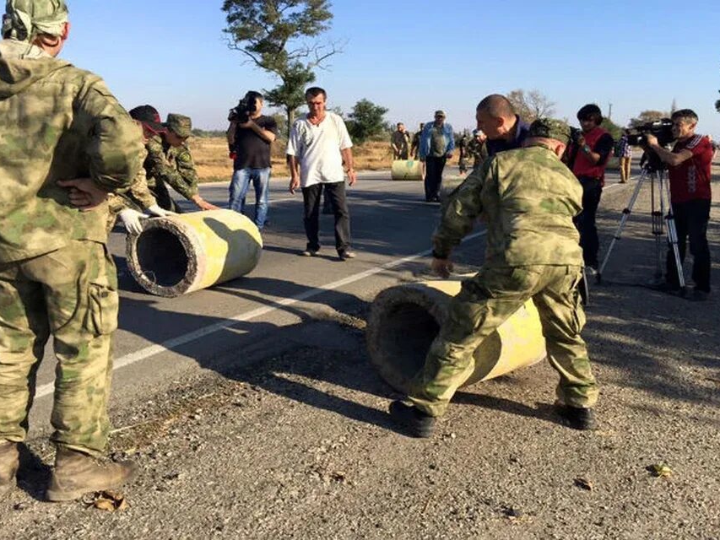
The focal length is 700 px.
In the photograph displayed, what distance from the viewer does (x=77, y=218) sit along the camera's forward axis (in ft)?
9.74

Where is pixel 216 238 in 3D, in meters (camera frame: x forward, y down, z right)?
(6.57, -0.30, -1.34)

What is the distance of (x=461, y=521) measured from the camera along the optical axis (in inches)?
116

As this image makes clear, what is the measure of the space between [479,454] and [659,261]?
15.0ft

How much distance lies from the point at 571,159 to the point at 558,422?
12.8 feet

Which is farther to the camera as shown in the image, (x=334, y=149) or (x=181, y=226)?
(x=334, y=149)

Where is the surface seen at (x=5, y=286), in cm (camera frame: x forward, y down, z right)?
(298, 7, -149)

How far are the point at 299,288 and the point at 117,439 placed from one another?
11.3 ft

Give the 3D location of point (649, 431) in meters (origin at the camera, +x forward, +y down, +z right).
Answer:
(3.87, 0.90, 1.62)

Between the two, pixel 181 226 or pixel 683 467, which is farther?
pixel 181 226

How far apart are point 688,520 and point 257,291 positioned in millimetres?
4615

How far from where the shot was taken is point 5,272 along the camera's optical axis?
2954mm

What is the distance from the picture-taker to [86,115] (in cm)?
278

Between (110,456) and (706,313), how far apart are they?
17.3ft

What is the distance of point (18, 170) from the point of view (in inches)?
111

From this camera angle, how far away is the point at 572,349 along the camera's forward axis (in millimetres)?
3876

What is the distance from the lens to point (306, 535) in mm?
2835

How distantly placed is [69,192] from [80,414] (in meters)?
0.96

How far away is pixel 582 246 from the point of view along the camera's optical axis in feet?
24.3

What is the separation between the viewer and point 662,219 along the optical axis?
754cm

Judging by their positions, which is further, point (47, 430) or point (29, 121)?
point (47, 430)

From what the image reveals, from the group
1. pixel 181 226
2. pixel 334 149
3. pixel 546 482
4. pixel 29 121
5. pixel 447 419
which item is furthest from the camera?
pixel 334 149

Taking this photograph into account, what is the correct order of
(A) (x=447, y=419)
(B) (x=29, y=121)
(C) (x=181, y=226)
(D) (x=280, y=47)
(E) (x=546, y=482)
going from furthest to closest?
(D) (x=280, y=47), (C) (x=181, y=226), (A) (x=447, y=419), (E) (x=546, y=482), (B) (x=29, y=121)
